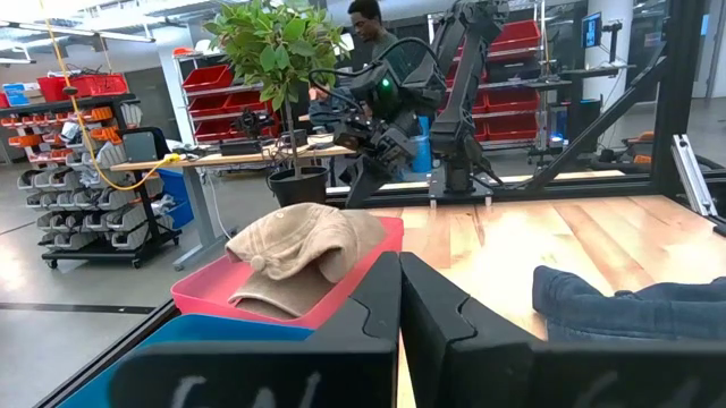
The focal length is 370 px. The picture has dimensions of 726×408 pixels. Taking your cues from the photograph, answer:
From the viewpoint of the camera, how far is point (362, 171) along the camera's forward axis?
21.77 inches

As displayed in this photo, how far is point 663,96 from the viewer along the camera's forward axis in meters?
0.621

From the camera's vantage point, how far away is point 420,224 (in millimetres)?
676

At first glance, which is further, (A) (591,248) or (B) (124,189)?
(B) (124,189)

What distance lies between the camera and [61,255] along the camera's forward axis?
2825 mm

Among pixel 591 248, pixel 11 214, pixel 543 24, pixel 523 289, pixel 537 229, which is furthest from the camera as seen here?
pixel 11 214

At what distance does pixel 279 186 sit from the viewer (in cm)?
73.4

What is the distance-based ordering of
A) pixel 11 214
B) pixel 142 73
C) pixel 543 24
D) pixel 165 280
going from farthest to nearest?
pixel 142 73 → pixel 11 214 → pixel 543 24 → pixel 165 280

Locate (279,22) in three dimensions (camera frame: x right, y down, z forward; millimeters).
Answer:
(-150, -322, 633)

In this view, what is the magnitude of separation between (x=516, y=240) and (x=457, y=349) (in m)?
0.551

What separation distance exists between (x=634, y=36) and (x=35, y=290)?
5422 mm

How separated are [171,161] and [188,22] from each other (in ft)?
11.499

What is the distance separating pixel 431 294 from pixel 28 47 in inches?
222.53

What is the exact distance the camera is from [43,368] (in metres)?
1.760

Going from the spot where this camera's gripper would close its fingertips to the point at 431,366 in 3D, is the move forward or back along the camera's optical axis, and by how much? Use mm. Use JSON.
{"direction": "back", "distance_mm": 38}

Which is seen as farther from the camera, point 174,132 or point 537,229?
point 174,132

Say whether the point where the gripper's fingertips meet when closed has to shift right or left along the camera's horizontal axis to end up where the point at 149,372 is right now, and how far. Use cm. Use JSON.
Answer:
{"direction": "left", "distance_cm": 3.0}

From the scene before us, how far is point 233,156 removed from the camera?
2303mm

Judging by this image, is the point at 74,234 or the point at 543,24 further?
the point at 543,24

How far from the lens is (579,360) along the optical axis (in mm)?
34

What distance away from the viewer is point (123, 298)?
7.656 ft

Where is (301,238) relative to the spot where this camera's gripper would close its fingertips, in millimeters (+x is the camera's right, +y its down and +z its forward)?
(-84, 16, 309)

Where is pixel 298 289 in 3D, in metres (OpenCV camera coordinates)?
(-0.070, 0.085, 0.382)

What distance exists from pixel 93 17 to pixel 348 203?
5651 mm

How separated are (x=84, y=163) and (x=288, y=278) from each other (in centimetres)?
286.9

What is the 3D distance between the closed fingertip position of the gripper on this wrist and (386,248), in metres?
0.376

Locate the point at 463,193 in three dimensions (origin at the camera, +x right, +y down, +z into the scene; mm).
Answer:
(199, -30, 753)
